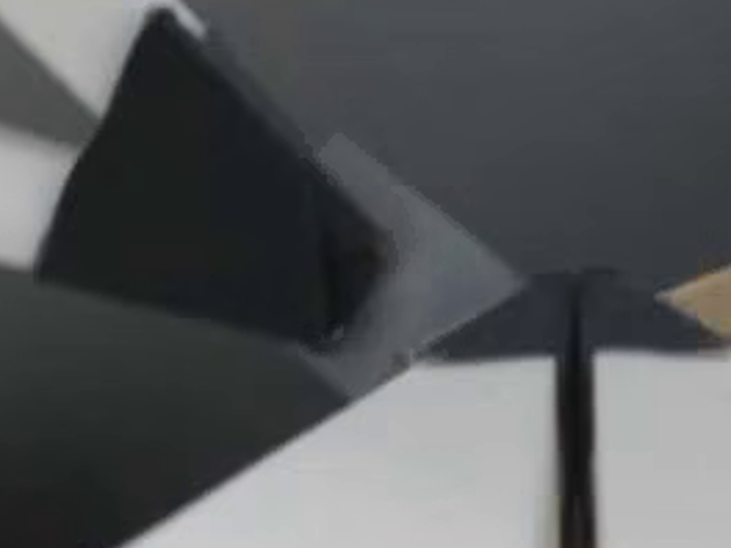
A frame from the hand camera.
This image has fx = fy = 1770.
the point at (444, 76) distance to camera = 33.0 cm
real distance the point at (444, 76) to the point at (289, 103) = 2.9 cm
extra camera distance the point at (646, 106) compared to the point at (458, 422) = 23.5 cm
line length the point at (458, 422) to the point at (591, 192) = 23.0 cm
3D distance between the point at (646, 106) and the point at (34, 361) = 11.9 cm
